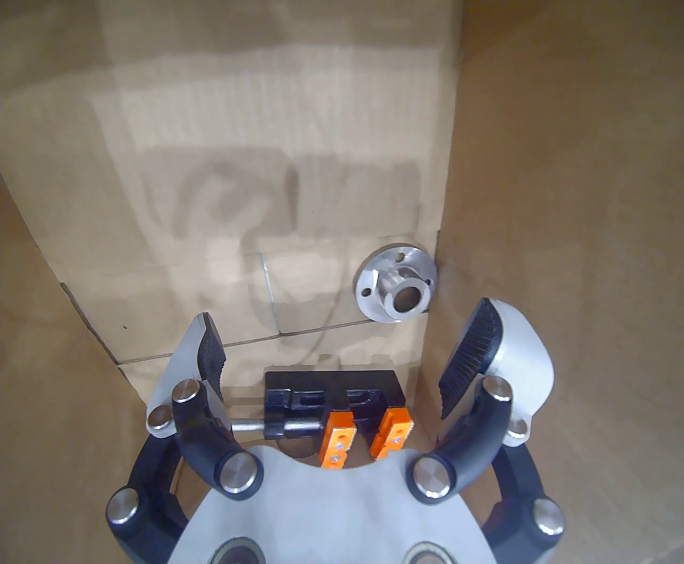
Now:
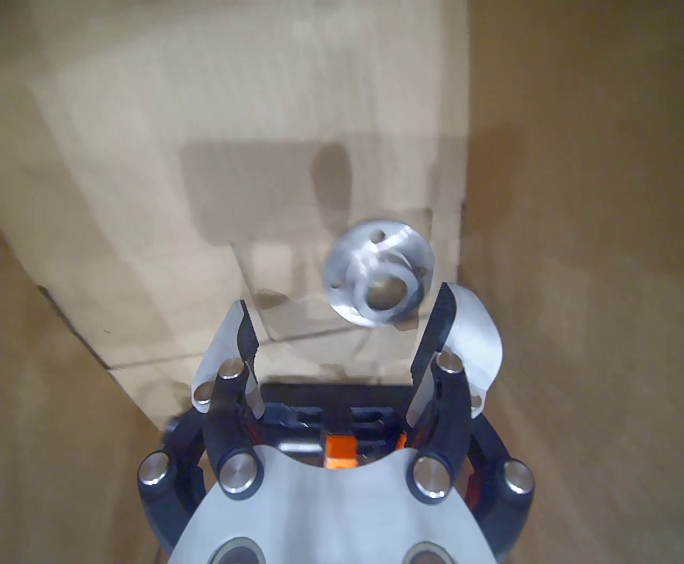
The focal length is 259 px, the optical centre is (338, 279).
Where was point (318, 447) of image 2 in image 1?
[320, 426]
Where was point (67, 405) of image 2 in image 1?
[83, 400]
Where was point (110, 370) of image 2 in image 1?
[120, 365]
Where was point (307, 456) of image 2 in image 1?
[310, 433]
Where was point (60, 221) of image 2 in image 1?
[94, 223]
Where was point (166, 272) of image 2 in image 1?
[196, 273]
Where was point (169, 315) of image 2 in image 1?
[190, 312]
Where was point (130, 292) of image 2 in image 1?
[156, 291]
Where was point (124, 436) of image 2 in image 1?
[131, 428]
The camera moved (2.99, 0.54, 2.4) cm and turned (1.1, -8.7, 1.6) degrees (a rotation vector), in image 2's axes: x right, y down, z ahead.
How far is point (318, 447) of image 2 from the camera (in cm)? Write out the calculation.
In image 1: (320, 426)
Lens distortion: small
Without the rotation = (320, 426) rotated by (-1.1, 8.7, -1.6) degrees = (364, 433)
Disparity in x = 364 - 318 = 46 px
Pixels from centre = 364 - 338 = 26 px
Depth = (focal length × move right - pixels from centre × move ahead) / disparity = (259 × 2.99 - 26 × 2.4) / 46 = (774.41 - 62.4) / 46 = 712.01 / 46 = 15.5 cm
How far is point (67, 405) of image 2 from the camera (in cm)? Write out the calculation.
In image 1: (83, 400)
Lens distortion: too large to triangulate
Depth ≈ 13.2 cm
